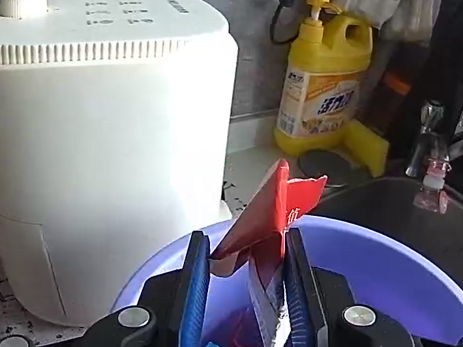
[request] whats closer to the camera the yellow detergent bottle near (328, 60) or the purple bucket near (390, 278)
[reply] the purple bucket
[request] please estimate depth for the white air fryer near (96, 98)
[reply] 21.3 cm
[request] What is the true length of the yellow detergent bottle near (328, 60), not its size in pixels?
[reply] 21.8 cm
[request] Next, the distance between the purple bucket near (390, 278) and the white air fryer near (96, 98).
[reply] 20.5 cm
